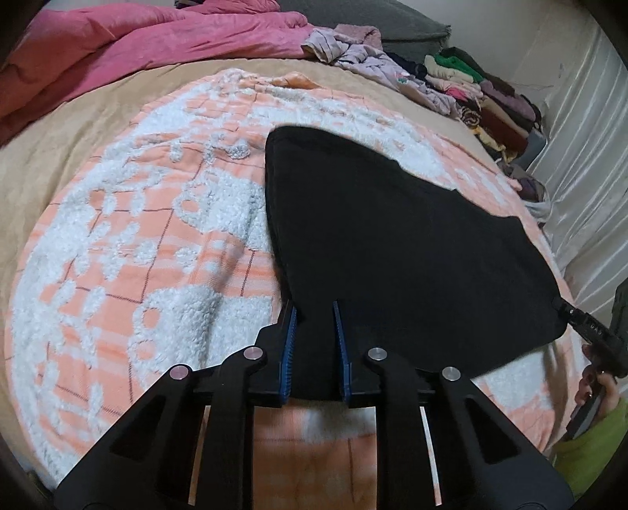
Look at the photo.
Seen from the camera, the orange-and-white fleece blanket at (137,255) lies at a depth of 14 cm.
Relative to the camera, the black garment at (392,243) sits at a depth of 19 cm.
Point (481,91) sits 111 cm from the camera.
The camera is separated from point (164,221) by 16 cm.
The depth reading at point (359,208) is 20 cm.
